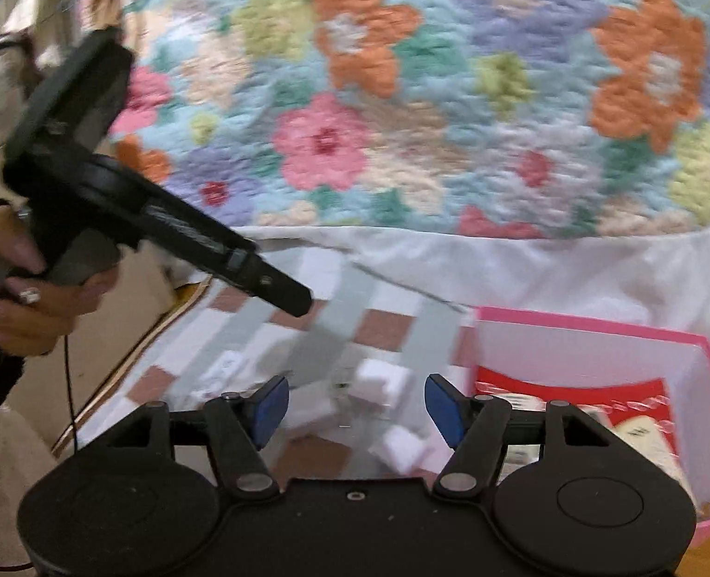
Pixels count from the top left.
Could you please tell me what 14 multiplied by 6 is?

14 multiplied by 6 is 84.

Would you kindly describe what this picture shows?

A black gripper is in the foreground, with some white blocky objects on a checked cloth, an open pink-rimmed box, a hand holding a black device on the left, and a colourful floral cover behind.

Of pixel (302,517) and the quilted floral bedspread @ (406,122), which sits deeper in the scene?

The quilted floral bedspread @ (406,122)

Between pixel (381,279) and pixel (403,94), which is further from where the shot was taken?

Pixel (381,279)

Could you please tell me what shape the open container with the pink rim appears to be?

It appears to be rectangular.

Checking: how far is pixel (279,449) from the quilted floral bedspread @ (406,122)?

~39.2cm

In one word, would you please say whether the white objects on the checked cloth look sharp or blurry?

Blurry

